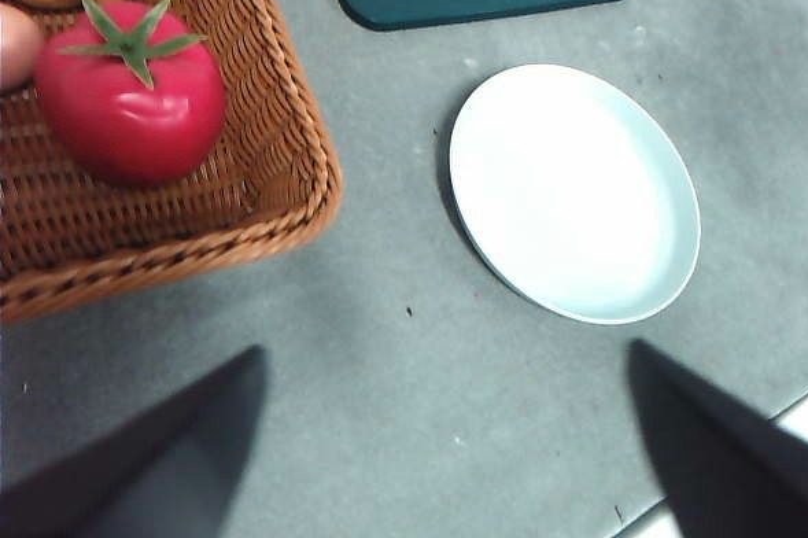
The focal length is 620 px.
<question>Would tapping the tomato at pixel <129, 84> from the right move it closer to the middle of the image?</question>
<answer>no</answer>
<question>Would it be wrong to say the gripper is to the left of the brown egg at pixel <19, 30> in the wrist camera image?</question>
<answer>yes</answer>
